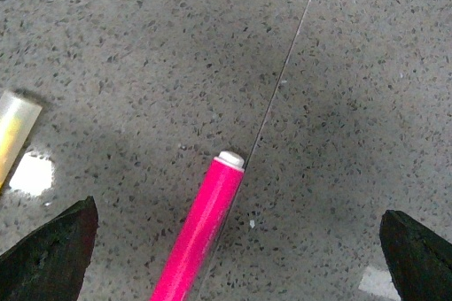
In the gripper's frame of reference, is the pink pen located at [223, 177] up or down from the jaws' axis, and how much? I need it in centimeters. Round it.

Go 2 cm down.

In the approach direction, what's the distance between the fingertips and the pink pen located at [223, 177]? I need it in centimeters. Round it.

5 cm from the fingertips.

